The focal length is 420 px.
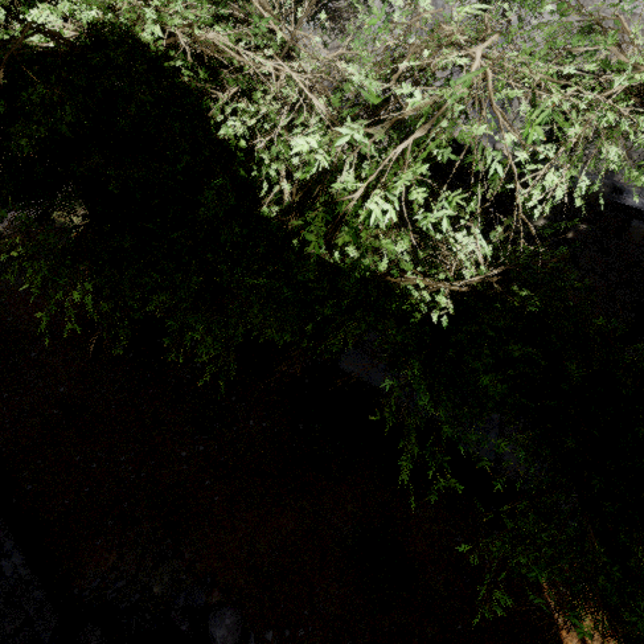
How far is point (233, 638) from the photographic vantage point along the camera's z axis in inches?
276

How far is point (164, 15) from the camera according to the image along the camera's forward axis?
3.02 m

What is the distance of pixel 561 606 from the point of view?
113 inches

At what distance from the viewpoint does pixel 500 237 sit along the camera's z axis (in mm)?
4284

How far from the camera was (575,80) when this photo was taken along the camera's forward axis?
77.2 inches

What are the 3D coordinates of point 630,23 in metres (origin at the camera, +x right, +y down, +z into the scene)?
(14.23, -14.00, 20.88)

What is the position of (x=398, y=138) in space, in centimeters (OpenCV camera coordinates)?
(34, -85, 198)

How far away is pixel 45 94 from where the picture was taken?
295 centimetres

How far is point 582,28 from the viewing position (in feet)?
7.73

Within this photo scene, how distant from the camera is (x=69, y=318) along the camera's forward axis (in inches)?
454

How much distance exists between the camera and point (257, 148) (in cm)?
347
